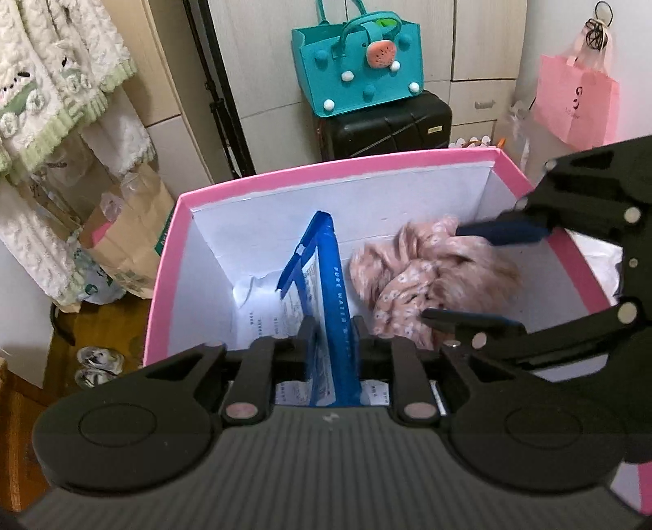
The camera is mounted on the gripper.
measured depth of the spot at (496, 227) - 137 millimeters
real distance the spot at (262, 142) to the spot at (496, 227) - 836 millimeters
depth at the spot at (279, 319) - 226 millimeters
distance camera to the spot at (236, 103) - 740 millimeters
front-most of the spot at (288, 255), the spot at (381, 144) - The spot at (288, 255)
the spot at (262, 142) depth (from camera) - 858 millimeters
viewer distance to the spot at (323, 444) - 49 millimeters
